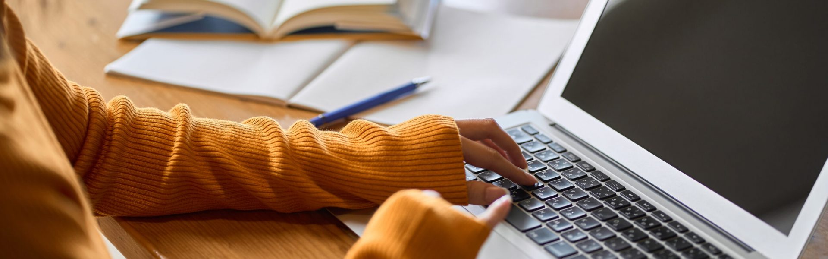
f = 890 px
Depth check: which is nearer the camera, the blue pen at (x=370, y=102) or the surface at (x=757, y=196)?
The surface at (x=757, y=196)
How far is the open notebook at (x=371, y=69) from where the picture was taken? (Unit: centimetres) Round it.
Around 90 centimetres
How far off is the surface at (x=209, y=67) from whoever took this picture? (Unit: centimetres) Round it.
Around 89 centimetres
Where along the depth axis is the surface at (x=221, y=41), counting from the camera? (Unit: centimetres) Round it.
Around 95 centimetres
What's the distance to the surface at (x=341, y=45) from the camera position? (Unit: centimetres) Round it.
Around 94 centimetres
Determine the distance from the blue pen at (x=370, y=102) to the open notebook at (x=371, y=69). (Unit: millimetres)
Around 78 millimetres
